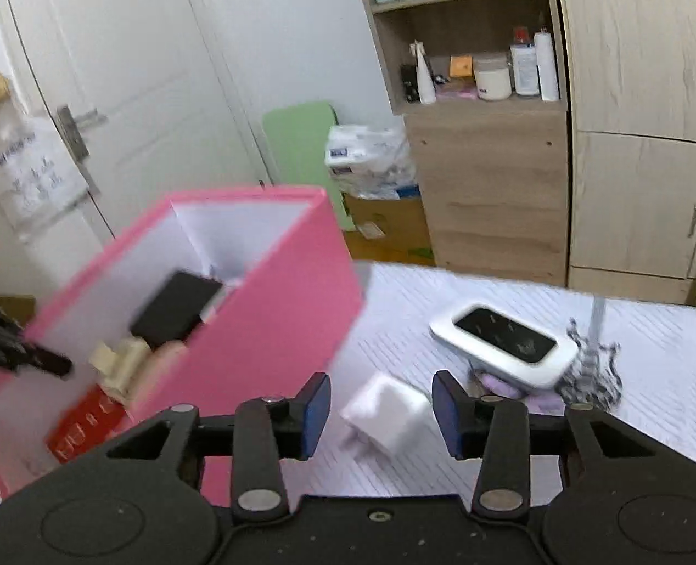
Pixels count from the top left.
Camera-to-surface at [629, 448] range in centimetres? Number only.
6.4
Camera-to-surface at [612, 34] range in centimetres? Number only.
64.0
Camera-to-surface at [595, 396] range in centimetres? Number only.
21.7
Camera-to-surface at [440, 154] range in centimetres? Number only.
110.6
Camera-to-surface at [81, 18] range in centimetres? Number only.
95.8
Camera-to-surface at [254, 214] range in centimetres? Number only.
33.6
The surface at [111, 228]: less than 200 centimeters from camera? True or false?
True.
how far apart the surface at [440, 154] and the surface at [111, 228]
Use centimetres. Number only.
110.4
